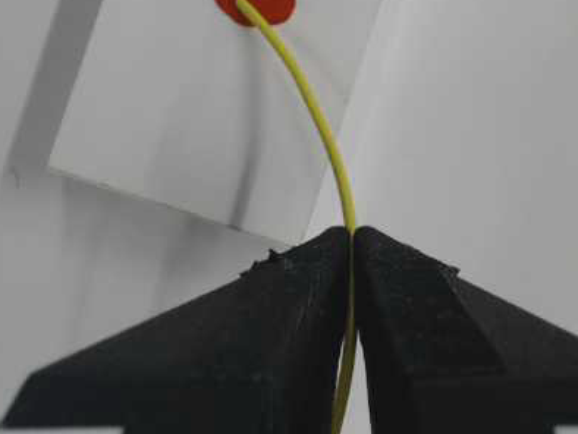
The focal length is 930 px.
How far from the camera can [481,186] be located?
0.712 feet

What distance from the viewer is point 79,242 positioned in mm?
209

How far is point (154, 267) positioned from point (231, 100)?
4.3cm

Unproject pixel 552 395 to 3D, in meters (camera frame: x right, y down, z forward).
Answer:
(0.021, 0.014, 0.074)

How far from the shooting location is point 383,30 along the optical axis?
0.22 meters

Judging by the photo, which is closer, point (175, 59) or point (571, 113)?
point (175, 59)

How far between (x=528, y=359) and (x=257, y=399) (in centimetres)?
2.6

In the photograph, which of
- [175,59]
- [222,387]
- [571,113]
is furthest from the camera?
[571,113]

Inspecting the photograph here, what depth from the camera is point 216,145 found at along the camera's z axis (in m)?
0.19

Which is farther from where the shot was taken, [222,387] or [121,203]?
[121,203]

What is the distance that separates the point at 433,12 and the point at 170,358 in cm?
15.2

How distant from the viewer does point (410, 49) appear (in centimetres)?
21.7

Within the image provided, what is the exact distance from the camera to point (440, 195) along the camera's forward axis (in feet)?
0.71

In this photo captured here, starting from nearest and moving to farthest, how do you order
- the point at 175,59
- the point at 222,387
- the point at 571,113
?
the point at 222,387 → the point at 175,59 → the point at 571,113

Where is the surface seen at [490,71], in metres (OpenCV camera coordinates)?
(0.047, -0.034, 0.217)

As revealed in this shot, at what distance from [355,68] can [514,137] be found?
0.154ft

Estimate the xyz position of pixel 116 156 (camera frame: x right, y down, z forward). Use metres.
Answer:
(-0.035, -0.012, 0.192)

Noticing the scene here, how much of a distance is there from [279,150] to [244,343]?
0.356ft

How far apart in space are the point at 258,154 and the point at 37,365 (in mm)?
69

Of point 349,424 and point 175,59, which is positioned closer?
point 175,59

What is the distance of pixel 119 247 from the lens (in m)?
0.21

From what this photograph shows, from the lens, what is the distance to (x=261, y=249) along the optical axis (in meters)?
0.21

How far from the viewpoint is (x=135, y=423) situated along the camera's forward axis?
72 mm
